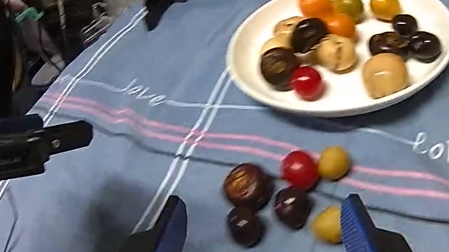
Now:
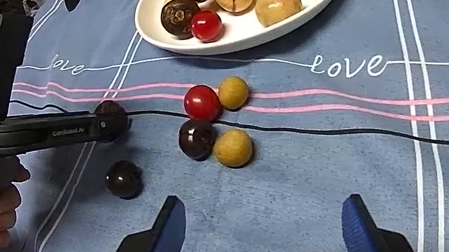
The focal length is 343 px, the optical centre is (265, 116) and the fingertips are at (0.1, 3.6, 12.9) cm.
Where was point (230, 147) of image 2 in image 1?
[331, 225]
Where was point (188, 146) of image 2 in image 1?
[284, 215]
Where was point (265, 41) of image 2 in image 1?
[370, 110]
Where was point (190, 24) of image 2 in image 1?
[290, 78]
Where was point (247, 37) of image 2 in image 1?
[354, 107]
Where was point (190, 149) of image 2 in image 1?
[285, 218]
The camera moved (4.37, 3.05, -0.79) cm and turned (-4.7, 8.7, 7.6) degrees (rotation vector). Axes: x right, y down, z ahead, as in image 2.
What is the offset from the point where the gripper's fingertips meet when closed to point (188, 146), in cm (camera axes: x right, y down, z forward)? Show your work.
Same point in image 1: (284, 215)
Lens distortion: small
With the camera's turn undone = (284, 215) rotated by (4.7, -8.7, -7.6) degrees = (243, 185)
Disparity in x = 243 - 188 = 55 px
Pixels from centre = 243 - 265 = -22 px
Depth = (focal length * move right - pixels from centre * move ahead) / disparity = (343 * 4.37 - (-22) * (-0.79)) / 55 = (1498.91 - 17.38) / 55 = 1481.53 / 55 = 26.9 cm
Right of the camera: about -6.2 cm
Down from the camera: about 2.4 cm
Offset = (right, down, depth) - fingertips = (-6.2, 2.4, 26.9) - (0.1, 3.6, 12.9) = (-6.3, -1.2, 14.0) cm
If I closed now, would that point be between the fingertips? no
